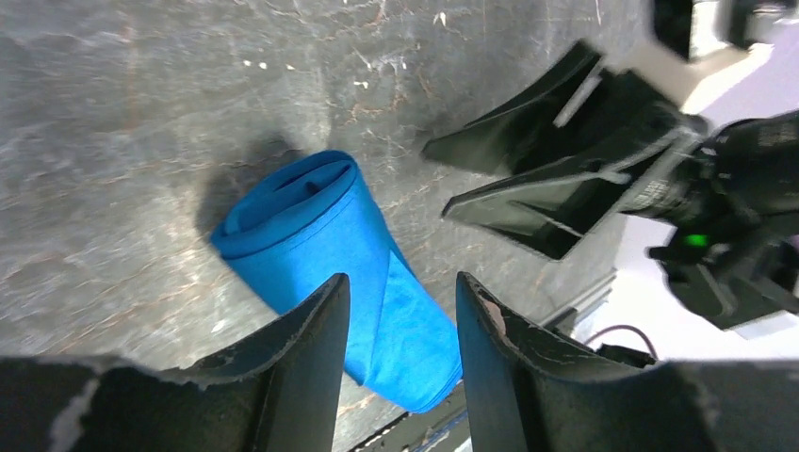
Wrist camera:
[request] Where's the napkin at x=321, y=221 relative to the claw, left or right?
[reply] My answer: left.
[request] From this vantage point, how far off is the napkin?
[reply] Estimated at 7.3 inches.
